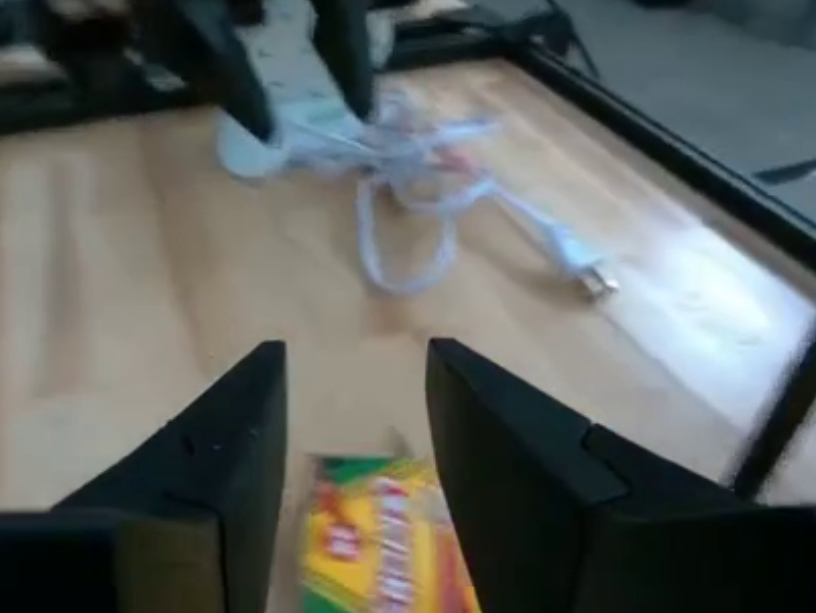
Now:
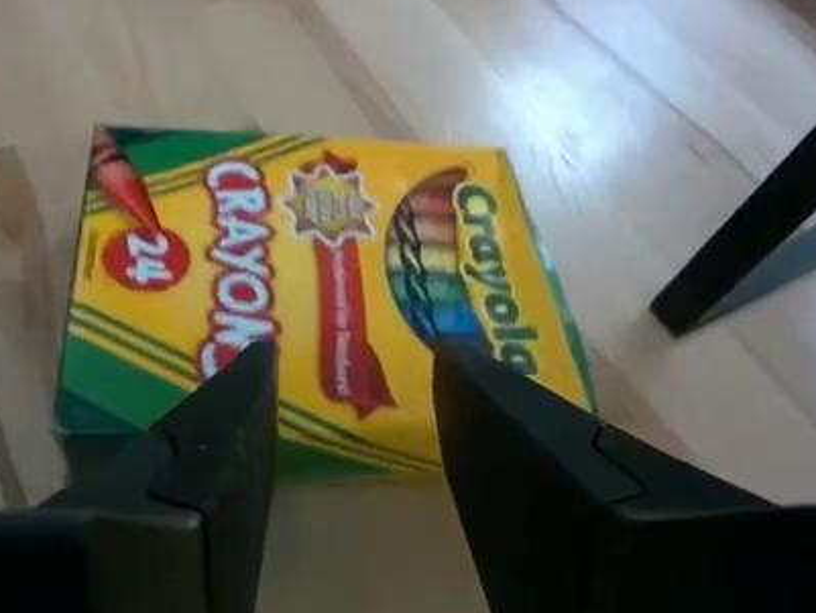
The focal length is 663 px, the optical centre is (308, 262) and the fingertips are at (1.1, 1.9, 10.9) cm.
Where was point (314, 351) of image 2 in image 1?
[433, 602]
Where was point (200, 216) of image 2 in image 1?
[368, 514]
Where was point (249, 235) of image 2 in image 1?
[395, 526]
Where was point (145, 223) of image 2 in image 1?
[338, 519]
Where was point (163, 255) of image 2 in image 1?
[351, 540]
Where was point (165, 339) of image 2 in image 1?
[353, 589]
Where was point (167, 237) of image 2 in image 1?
[351, 528]
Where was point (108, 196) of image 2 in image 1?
[321, 502]
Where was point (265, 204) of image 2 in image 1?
[405, 506]
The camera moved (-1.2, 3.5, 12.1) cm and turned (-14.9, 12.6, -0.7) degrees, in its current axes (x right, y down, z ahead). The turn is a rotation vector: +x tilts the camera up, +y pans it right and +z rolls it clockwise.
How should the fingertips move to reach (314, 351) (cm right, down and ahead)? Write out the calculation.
Match in image 1: (433, 602)
Lens distortion: small
Corrected for the turn = (433, 602) rotated by (14.9, -12.6, 0.7) degrees = (278, 403)
Parallax in y = 403 - 351 = 52 px
Pixels from centre = 403 - 262 = 141 px
Depth = (focal length * move down - pixels from centre * move ahead) / parallax = (663 * 3.5 - 141 * 12.1) / 52 = (2320.5 - 1706.1) / 52 = 614.4 / 52 = 11.8 cm
Right of the camera = (x - centre x) * depth / focal length = (314 - 308) * 11.8 / 663 = 0.1 cm
Down from the camera = (y - centre y) * depth / focal length = (351 - 262) * 11.8 / 663 = 1.6 cm
Offset = (right, down, depth) - fingertips = (0.1, 1.6, 11.8) - (1.1, 1.9, 10.9) = (-1.0, -0.3, 0.9) cm
Would the fingertips close on that exact spot? maybe
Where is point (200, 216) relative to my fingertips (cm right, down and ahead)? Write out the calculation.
Match in image 1: (368, 514)
Lens distortion: small
Corrected for the turn = (368, 514) rotated by (14.9, -12.6, 0.7) degrees = (220, 331)
Parallax in y = 331 - 216 = 115 px
Pixels from centre = 331 - 262 = 69 px
Depth = (focal length * move down - pixels from centre * move ahead) / parallax = (663 * 3.5 - 69 * 12.1) / 115 = (2320.5 - 834.9) / 115 = 1485.6 / 115 = 12.9 cm
Right of the camera = (x - centre x) * depth / focal length = (200 - 308) * 12.9 / 663 = -2.1 cm
Down from the camera = (y - centre y) * depth / focal length = (216 - 262) * 12.9 / 663 = -0.9 cm
Offset = (right, down, depth) - fingertips = (-2.1, -0.9, 12.9) - (1.1, 1.9, 10.9) = (-3.2, -2.8, 2.0) cm
Would the fingertips close on that exact spot? no
